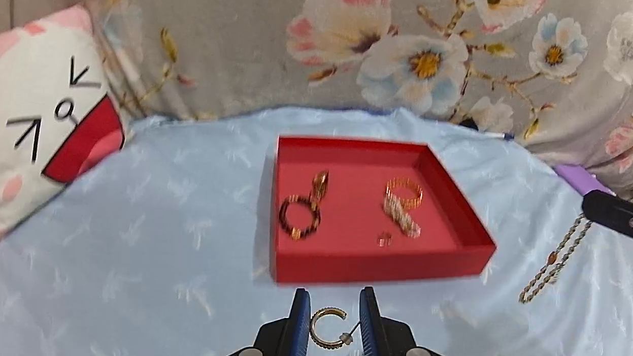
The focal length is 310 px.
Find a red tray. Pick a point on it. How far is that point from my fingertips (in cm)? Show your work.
Where the fingertips would meet: pixel (333, 296), depth ≈ 13.1 cm
Red tray: pixel (308, 255), depth ≈ 28.1 cm
Forward = object depth − fingertip depth = 28.1 − 13.1 = 15.0 cm
Right of the fingertips ≈ -2.2 cm
Down from the fingertips ≈ 0.2 cm
Straight-line distance = √(forward² + right² + down²) = √(15.0² + (-2.2)² + 0.2²) = 15.2 cm
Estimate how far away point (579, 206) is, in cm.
52.9
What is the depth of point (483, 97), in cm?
59.4
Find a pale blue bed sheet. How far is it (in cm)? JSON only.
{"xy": [142, 269], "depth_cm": 28.8}
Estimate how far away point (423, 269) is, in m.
0.32
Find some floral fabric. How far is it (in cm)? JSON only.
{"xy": [562, 17], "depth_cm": 41.6}
